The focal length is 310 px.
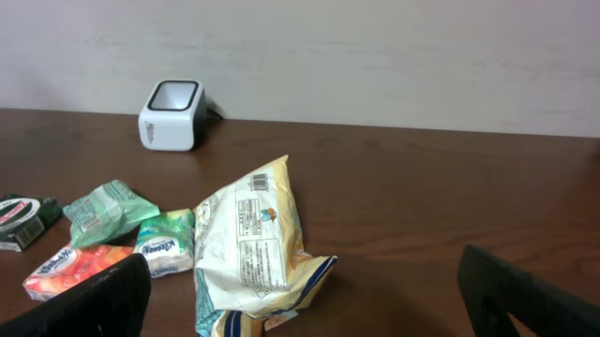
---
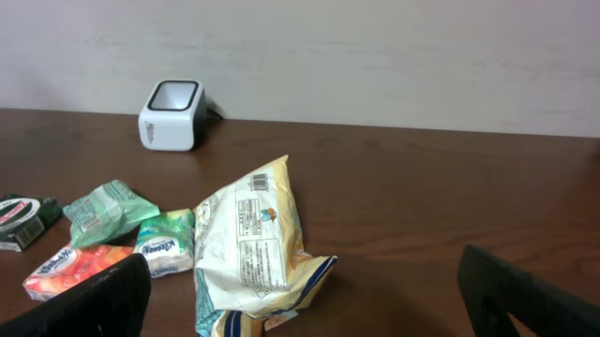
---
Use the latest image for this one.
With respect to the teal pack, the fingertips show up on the right side of the frame.
